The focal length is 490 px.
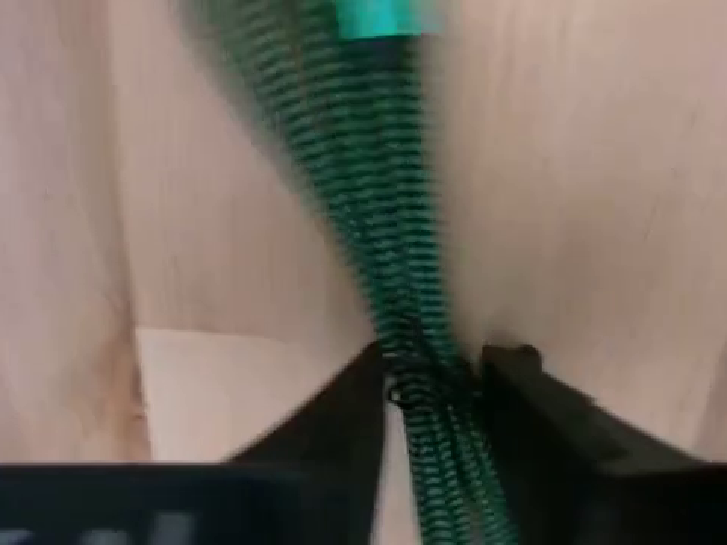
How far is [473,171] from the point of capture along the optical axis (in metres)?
0.094

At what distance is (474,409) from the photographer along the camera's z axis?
3.98 inches

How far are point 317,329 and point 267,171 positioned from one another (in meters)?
0.035

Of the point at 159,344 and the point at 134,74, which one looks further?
the point at 159,344

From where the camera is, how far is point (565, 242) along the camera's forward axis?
9.6 cm

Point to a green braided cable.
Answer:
[390,259]

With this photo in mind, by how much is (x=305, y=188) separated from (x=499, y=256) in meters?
0.041

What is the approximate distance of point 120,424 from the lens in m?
0.129

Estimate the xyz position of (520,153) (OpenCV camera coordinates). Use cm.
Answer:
(3.0, -2.3, 9.1)

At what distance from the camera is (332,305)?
10.5cm

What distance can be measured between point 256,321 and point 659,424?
0.096 meters

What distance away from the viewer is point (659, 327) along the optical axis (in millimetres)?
100

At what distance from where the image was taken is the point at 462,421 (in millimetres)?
101

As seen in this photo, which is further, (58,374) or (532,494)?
(58,374)

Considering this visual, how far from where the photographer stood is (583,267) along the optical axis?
97 millimetres

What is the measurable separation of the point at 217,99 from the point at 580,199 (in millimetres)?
71

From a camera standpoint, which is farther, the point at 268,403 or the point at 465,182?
the point at 268,403

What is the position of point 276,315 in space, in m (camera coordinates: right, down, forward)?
(-0.019, 0.010, 0.109)
